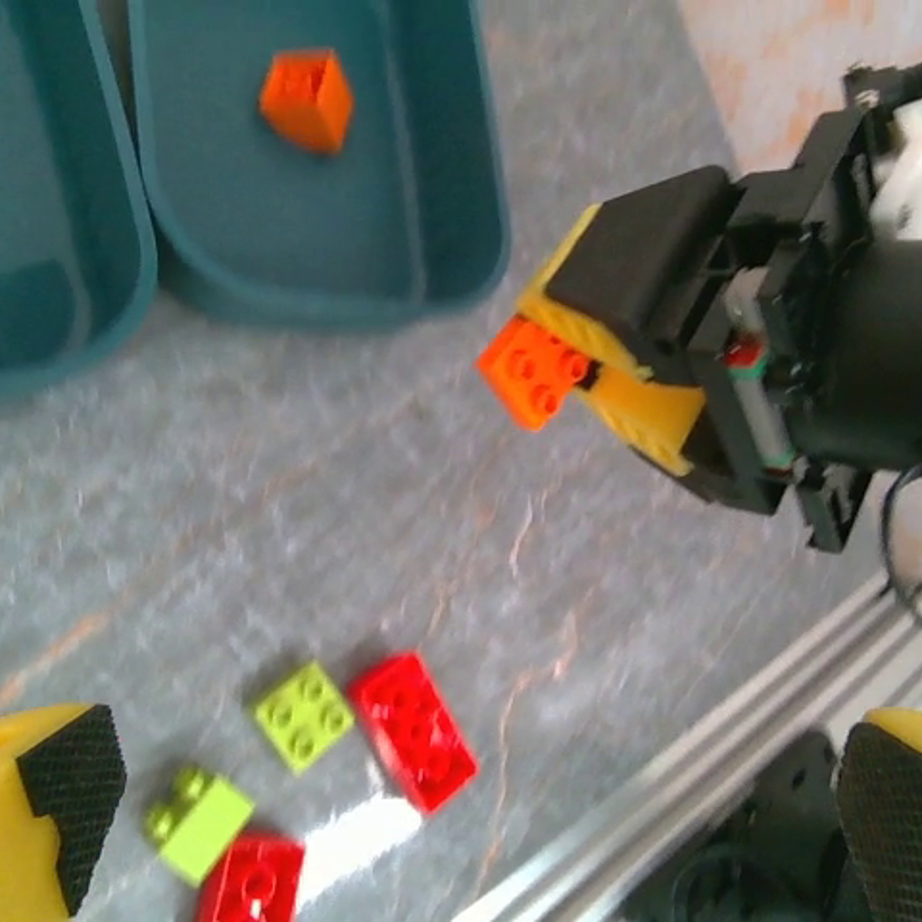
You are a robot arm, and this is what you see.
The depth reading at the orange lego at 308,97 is 0.361 metres.
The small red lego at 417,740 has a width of 0.035 metres.
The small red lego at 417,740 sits 0.334 metres from the camera.
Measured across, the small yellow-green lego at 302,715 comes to 0.033 metres.
